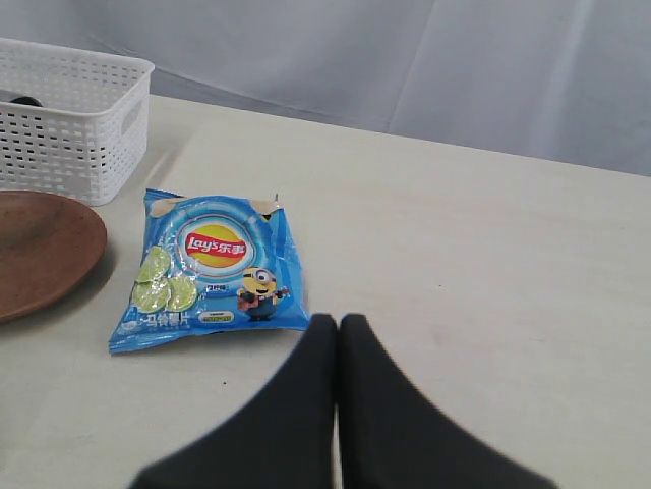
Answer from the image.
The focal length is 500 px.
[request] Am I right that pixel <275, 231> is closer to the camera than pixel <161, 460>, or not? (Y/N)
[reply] N
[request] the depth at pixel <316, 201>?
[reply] 51.8 centimetres
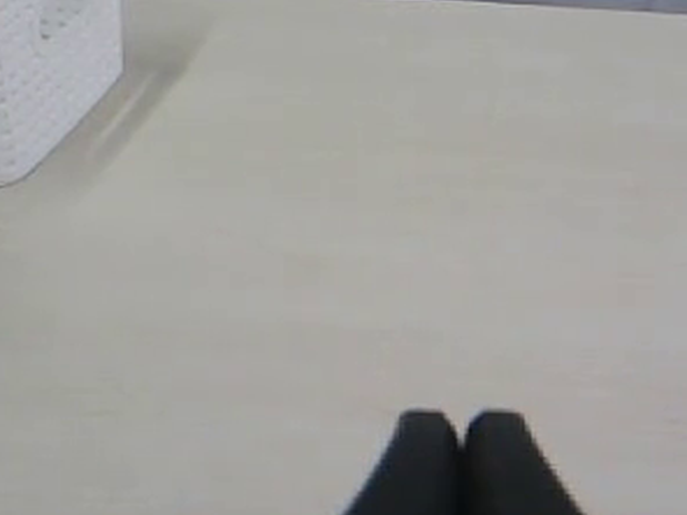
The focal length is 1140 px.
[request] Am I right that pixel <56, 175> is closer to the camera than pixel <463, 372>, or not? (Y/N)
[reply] N
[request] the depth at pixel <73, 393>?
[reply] 40.3 centimetres
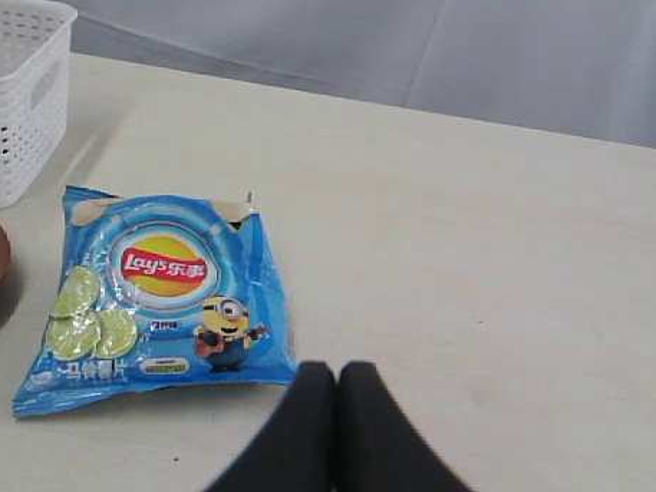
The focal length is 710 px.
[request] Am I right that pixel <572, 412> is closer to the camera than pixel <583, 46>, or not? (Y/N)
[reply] Y
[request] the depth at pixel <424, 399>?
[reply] 37.6 centimetres
